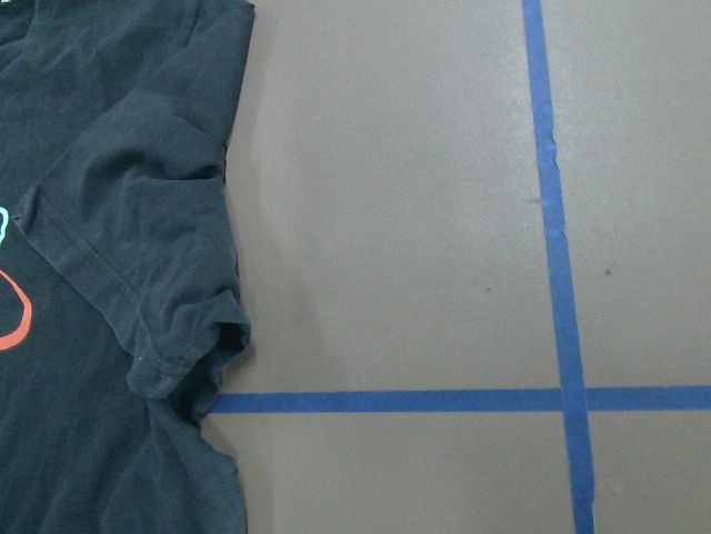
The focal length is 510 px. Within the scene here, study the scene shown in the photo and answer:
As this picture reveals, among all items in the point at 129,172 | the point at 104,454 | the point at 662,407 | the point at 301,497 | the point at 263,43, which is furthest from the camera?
the point at 263,43

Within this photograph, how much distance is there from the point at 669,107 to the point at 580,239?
82 mm

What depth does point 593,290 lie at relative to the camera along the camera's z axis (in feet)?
0.780

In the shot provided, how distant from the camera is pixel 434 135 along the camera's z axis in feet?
0.917

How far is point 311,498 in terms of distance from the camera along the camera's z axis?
0.241 meters

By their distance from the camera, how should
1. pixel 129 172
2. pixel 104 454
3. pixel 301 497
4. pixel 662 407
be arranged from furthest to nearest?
pixel 129 172, pixel 104 454, pixel 301 497, pixel 662 407

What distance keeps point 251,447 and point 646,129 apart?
0.822 ft

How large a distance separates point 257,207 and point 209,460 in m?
0.135

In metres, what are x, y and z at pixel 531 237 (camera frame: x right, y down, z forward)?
(0.086, -0.014, 0.252)

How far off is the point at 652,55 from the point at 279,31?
215 mm

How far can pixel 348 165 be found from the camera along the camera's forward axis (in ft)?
0.941

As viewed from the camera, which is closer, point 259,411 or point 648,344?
point 648,344

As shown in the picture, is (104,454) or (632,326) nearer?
(632,326)

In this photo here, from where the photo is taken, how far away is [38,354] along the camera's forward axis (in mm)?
297

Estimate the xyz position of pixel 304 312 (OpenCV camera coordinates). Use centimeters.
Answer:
(-2.7, 2.4, 26.8)

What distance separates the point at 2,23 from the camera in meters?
0.380

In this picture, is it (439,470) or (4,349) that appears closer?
(439,470)

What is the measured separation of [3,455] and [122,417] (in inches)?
3.00

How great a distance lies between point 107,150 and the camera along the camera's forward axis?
304 mm

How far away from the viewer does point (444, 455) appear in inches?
9.18

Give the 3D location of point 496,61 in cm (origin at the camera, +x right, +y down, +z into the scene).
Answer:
(7.7, -11.2, 28.4)

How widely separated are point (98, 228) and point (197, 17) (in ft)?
0.500

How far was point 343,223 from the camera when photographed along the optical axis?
0.277m
